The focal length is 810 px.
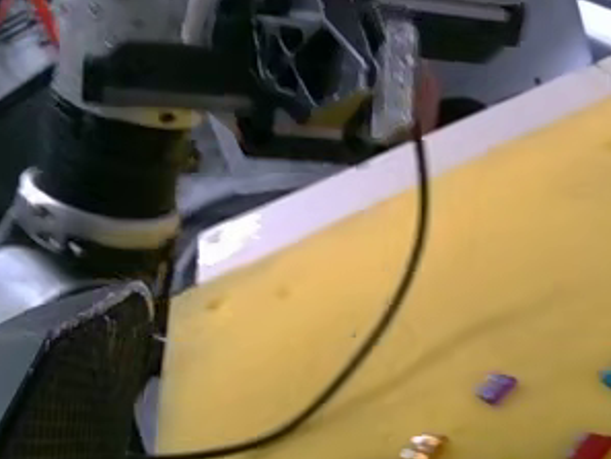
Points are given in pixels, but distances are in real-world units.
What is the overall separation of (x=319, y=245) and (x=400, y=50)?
0.427 metres

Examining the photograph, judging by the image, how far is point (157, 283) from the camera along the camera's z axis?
0.365 m

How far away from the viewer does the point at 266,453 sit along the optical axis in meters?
0.433

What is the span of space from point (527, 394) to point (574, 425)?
3.3cm

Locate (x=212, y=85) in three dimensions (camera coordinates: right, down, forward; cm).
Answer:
(-2.4, -3.7, 20.9)

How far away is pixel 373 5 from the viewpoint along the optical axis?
0.734 feet

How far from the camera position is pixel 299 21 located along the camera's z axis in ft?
0.731

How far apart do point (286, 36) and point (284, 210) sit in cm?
50.1

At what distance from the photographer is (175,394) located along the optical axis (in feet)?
1.713

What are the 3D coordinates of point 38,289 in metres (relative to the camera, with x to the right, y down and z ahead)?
(-0.107, 0.024, 0.328)

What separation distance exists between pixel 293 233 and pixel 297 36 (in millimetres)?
460

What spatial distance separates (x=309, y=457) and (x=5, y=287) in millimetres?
176

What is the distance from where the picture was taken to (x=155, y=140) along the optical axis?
0.328m

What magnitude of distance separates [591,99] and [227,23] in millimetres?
525

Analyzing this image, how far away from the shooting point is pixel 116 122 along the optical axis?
0.321 m

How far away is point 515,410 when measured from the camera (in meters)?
0.383

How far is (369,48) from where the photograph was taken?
211mm

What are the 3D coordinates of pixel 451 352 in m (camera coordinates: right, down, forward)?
(0.081, 0.068, 0.437)
